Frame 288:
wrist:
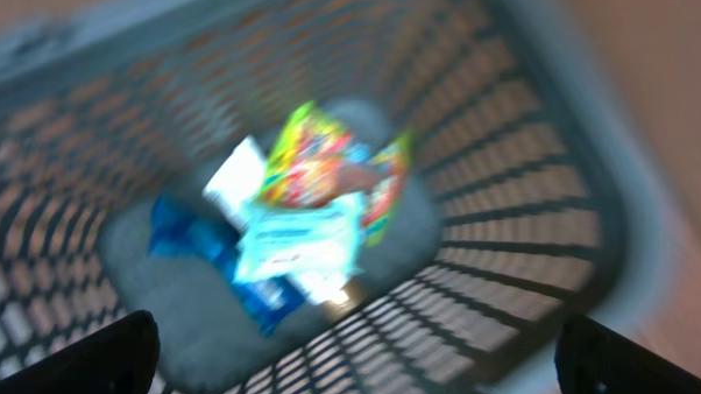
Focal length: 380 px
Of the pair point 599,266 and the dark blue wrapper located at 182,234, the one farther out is the dark blue wrapper located at 182,234.
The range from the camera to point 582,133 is 237 mm.
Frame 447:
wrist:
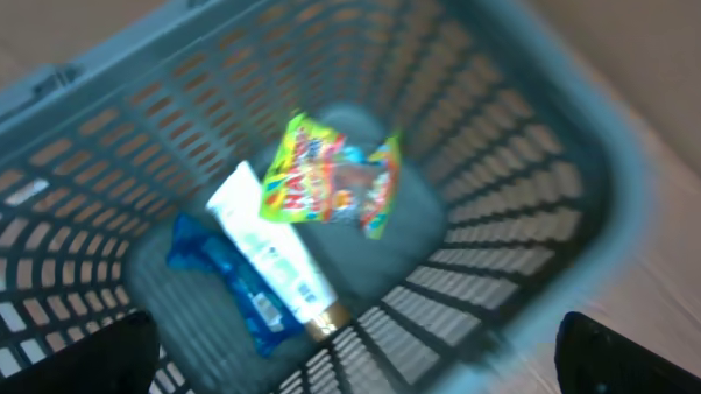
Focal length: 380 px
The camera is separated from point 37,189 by 272 mm.
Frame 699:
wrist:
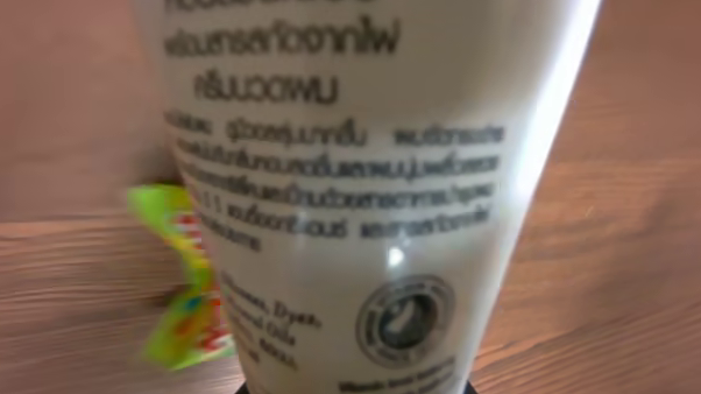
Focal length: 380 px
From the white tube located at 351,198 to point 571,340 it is 426 mm.
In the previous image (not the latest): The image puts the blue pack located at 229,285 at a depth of 402 mm.
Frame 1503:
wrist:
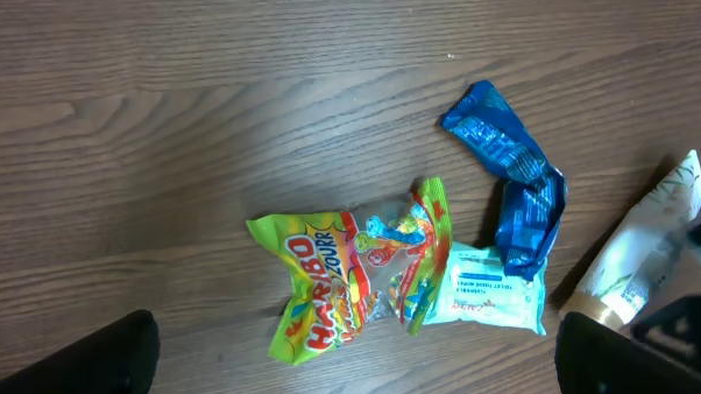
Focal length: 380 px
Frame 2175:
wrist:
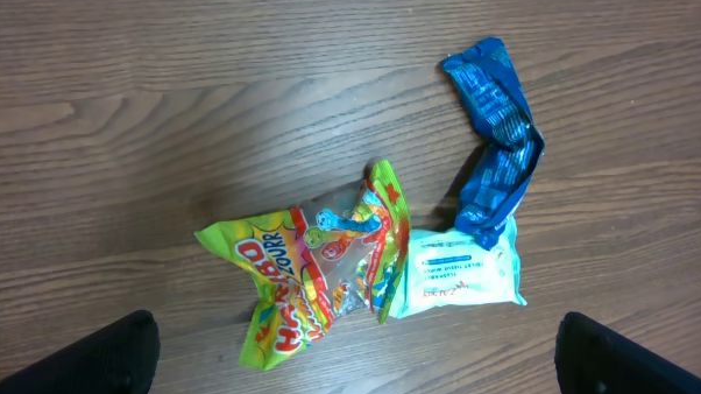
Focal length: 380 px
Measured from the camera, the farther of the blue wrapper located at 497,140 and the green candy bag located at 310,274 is the blue wrapper.
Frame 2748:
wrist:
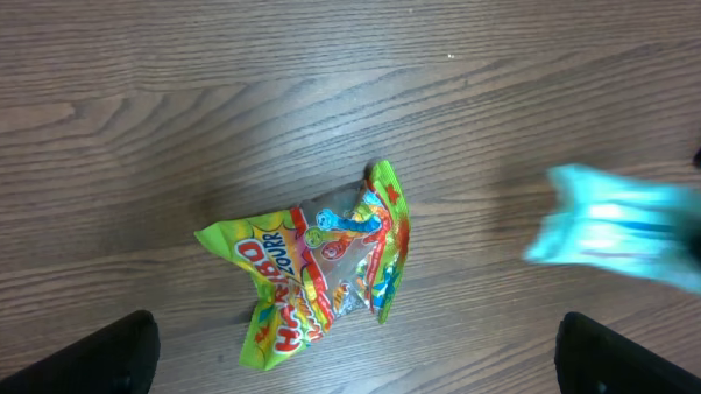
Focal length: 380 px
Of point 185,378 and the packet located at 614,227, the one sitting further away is point 185,378.
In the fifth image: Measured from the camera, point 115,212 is 303 mm away.
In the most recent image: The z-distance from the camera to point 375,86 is 330 mm.
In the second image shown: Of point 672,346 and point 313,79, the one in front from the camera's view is point 313,79.
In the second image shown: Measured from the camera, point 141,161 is 327 mm away.
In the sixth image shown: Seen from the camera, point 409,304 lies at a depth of 361 mm.
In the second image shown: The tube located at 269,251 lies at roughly 415 mm from the camera.
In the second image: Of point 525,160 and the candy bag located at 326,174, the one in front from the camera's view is point 525,160.
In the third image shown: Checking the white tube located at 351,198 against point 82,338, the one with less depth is the white tube located at 351,198.
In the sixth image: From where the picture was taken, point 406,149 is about 342 mm away.
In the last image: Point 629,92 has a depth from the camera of 378 mm.
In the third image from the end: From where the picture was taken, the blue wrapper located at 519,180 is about 326 mm away.
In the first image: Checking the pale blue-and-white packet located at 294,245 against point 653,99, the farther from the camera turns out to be point 653,99.
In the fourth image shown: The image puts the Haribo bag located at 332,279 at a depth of 287 mm.
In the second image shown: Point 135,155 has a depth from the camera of 315 mm.
